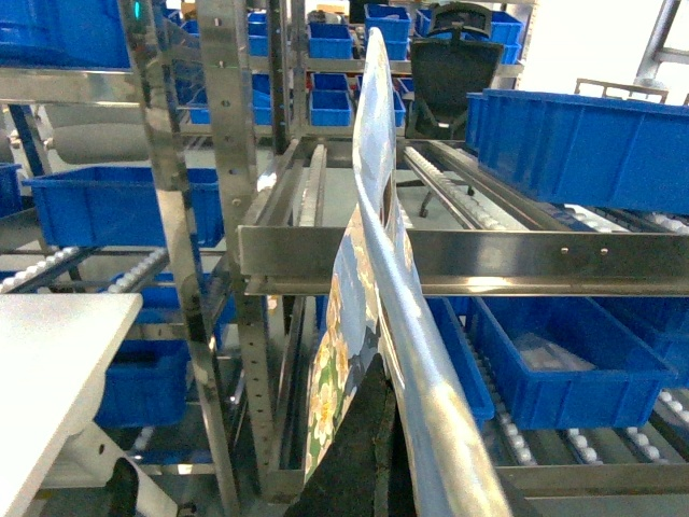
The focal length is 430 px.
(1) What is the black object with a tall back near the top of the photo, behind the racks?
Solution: It looks like an office chair.
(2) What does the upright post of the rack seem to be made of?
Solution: It seems to be made of metal.
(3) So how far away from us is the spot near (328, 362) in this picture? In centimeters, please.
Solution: The depth is 15.0 cm.
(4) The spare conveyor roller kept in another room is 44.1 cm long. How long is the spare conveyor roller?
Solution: 44.1 cm
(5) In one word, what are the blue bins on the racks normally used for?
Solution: Storage
